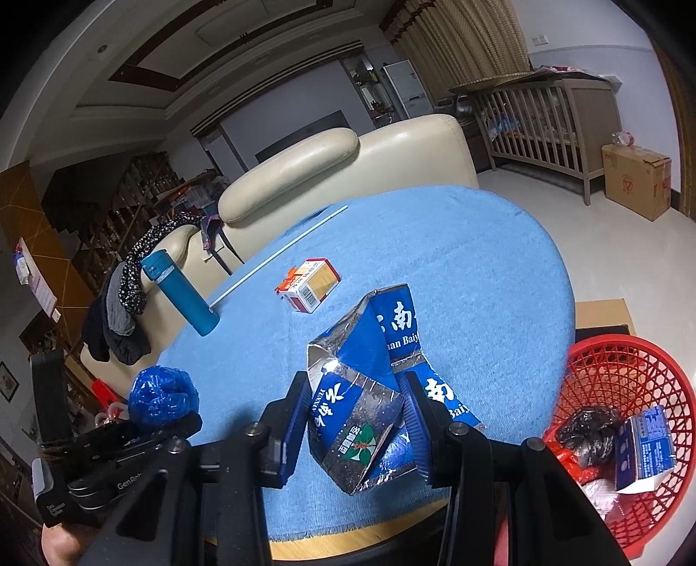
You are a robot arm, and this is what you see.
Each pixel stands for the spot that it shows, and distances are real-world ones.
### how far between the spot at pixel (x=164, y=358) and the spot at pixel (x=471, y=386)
roughly 71.3 cm

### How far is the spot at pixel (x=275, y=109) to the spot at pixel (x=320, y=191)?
roughly 417.5 cm

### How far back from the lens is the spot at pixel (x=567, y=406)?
roughly 24.6 cm

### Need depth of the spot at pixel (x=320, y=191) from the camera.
roughly 80.7 cm

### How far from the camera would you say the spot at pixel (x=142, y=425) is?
roughly 16.4 cm

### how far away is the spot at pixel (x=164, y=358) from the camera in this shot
roughly 58.1 cm

